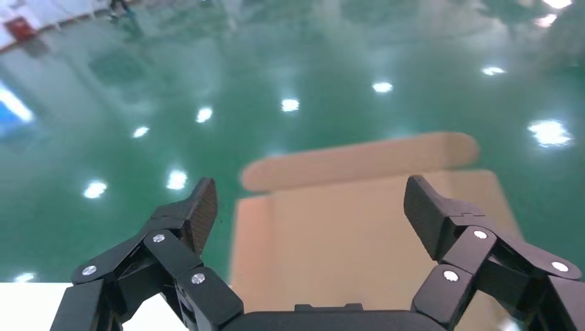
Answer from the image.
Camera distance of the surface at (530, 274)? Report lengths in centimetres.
8.8 cm
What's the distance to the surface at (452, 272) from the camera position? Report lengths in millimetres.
81 mm
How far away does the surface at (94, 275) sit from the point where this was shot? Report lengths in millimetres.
86 mm
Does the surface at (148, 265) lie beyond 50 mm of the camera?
Yes
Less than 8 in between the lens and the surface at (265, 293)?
No
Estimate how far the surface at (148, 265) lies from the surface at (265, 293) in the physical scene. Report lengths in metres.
0.294 m
